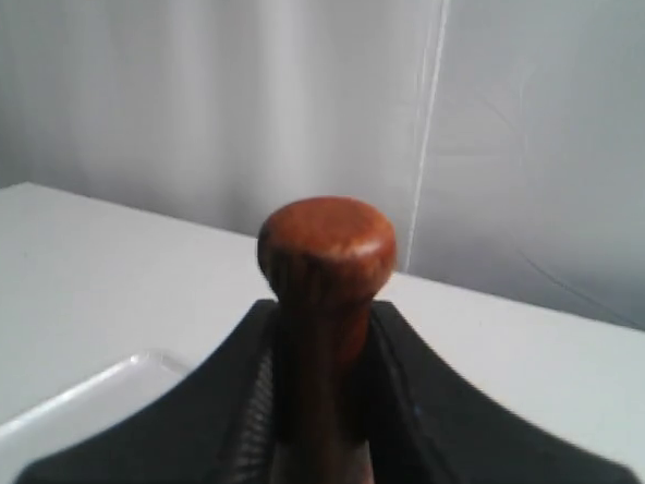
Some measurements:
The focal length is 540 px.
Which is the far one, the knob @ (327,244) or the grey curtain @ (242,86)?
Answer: The grey curtain
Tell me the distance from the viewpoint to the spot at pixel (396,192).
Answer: About 758 mm
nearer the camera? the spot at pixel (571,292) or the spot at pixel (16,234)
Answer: The spot at pixel (571,292)
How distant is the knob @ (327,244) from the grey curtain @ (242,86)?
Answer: About 739 mm
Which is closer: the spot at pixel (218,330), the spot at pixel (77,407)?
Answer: The spot at pixel (77,407)
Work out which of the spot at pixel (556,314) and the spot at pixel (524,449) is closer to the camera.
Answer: The spot at pixel (524,449)
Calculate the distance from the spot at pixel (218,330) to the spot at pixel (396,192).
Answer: About 323 mm
